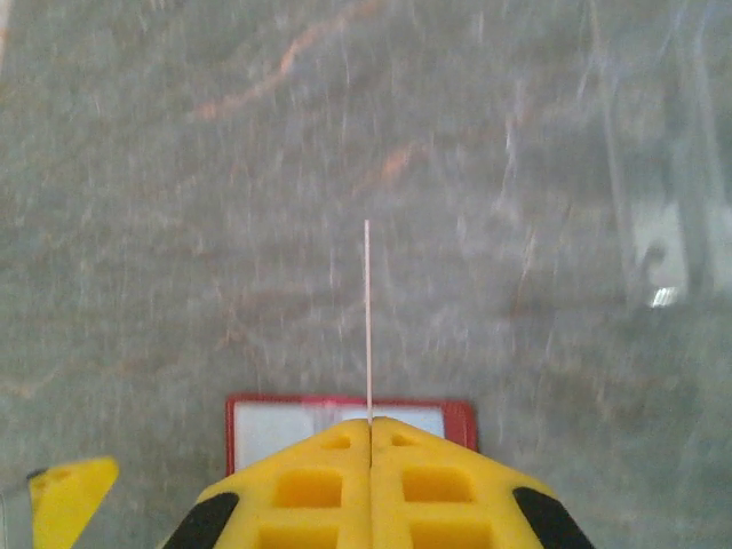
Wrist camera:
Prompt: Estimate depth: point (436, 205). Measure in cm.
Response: 22.6 cm.

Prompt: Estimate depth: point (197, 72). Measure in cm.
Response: 33.3 cm.

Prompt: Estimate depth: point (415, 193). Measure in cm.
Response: 23.3 cm.

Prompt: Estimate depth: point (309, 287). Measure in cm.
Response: 26.2 cm.

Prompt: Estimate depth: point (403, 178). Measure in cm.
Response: 23.7 cm.

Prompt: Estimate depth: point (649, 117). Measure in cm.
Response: 18.1 cm.

